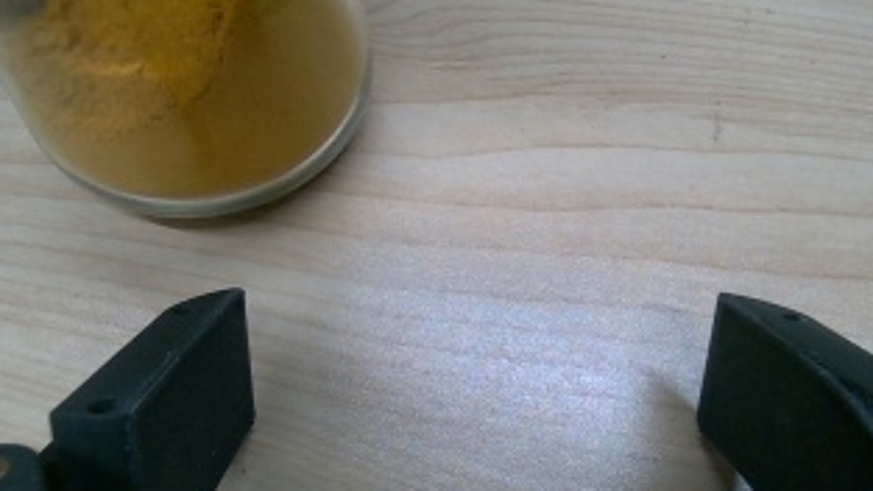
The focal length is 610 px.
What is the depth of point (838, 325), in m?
0.140
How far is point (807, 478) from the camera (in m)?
0.078
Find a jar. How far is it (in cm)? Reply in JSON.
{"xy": [179, 59], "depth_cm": 12.1}
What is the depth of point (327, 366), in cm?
14.2
